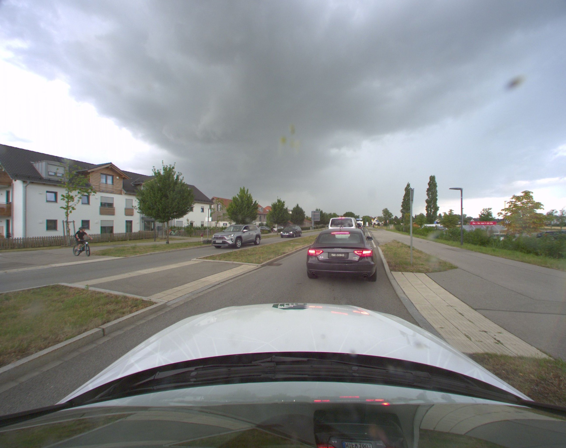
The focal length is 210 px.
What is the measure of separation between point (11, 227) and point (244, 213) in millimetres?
22788

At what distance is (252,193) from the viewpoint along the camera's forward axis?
29934 mm

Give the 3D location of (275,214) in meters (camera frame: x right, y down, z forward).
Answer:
(-2.23, -1.45, 39.33)

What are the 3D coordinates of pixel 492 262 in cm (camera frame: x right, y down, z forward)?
(792, 149, 817)

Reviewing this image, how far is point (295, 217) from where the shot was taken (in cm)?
5054

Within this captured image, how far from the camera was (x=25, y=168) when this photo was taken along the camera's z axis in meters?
21.1

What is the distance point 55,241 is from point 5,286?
19.2 metres

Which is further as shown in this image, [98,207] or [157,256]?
[98,207]

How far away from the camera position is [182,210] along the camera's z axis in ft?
58.6

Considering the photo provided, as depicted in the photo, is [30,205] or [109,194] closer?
[30,205]

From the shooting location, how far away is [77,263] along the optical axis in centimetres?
921

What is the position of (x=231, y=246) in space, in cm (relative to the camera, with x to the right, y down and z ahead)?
(-364, 152, 1389)

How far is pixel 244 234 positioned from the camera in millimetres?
15052

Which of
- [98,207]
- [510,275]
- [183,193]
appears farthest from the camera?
[98,207]

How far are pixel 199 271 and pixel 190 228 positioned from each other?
2716 cm

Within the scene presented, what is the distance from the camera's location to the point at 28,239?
17673 millimetres

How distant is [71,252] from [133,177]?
919 inches

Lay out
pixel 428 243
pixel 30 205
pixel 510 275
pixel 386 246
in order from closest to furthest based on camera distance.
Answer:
pixel 510 275
pixel 386 246
pixel 428 243
pixel 30 205

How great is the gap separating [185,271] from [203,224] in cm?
3738

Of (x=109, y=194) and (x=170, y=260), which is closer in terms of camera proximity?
(x=170, y=260)

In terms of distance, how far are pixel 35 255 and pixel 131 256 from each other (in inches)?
259

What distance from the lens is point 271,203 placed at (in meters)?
40.4

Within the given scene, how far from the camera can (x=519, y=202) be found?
17.6m
